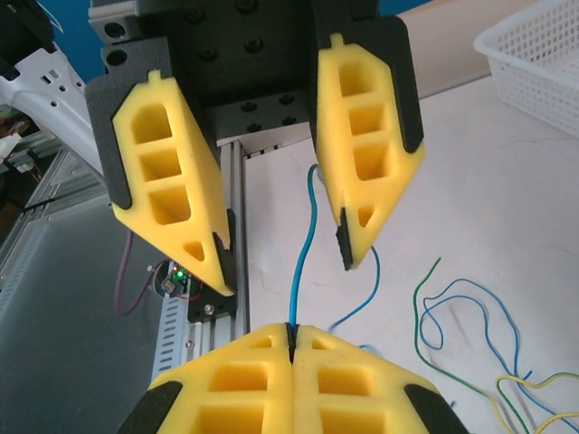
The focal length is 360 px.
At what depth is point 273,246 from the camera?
0.529 m

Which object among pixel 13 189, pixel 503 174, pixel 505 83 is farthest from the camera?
pixel 13 189

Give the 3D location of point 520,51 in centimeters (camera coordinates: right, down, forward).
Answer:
(36.2, -25.8, 54.6)

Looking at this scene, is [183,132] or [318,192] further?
[318,192]

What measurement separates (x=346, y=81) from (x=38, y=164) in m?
1.306

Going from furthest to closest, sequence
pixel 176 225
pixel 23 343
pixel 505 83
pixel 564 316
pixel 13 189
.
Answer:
pixel 13 189 > pixel 23 343 > pixel 505 83 > pixel 564 316 > pixel 176 225

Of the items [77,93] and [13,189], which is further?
[13,189]

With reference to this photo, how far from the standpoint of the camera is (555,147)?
0.476 m

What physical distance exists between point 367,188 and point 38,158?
4.309 ft

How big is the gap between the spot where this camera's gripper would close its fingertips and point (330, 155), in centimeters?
5.7

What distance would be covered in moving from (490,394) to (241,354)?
0.342 m

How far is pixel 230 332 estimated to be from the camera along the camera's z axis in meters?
0.453

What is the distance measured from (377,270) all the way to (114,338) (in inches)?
15.29

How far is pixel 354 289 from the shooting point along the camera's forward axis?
1.435ft

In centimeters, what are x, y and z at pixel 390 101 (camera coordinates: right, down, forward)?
(2.9, -3.3, 10.1)

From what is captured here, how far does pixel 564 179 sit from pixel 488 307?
20.9cm

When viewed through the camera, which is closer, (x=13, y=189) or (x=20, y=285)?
(x=20, y=285)

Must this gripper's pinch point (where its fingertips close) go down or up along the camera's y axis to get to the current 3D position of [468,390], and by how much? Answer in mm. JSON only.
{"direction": "down", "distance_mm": 129}

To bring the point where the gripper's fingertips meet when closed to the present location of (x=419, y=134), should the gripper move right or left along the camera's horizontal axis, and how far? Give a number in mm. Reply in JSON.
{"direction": "right", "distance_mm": 36}

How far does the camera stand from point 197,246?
10.3 cm

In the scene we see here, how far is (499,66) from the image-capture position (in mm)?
496

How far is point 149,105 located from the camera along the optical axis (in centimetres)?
10.0

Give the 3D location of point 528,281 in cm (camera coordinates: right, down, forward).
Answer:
(25.7, 6.9, 37.5)

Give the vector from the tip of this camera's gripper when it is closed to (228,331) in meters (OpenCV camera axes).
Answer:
(-0.077, 0.113, 0.361)

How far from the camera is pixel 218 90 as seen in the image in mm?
136

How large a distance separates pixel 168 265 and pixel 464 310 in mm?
426

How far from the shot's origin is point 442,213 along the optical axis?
1.535 feet
